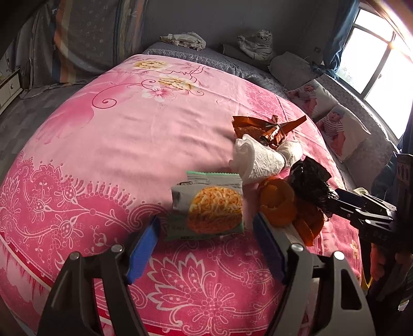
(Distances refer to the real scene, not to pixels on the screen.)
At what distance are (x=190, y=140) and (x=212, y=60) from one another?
4.220 ft

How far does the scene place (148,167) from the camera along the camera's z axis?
0.562 feet

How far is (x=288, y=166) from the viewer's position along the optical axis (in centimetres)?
21.8

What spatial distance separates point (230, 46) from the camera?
1.49 meters

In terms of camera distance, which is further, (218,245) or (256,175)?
(256,175)

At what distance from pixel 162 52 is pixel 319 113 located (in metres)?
1.38

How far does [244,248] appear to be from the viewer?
15.2cm

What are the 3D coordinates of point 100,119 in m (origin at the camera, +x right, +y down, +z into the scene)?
(-0.161, -0.084, 0.189)

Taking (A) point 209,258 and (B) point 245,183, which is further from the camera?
(B) point 245,183

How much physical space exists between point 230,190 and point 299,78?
6.235 feet

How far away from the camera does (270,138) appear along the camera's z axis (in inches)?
9.07

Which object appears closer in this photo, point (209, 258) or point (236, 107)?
point (209, 258)

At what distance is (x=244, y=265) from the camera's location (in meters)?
0.14

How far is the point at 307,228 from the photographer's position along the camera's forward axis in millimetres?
159

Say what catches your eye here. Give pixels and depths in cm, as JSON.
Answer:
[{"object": "tiger plush", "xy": [258, 44], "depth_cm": 145.3}, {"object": "pink floral bedspread", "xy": [124, 134], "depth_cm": 18.8}, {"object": "green-and-white noodle snack packet", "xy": [209, 207], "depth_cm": 11.1}]

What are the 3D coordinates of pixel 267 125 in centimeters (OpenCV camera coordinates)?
(11.0, -9.0, 25.9)

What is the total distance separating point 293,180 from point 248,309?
153 millimetres

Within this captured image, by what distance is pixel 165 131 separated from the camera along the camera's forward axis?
0.21 meters
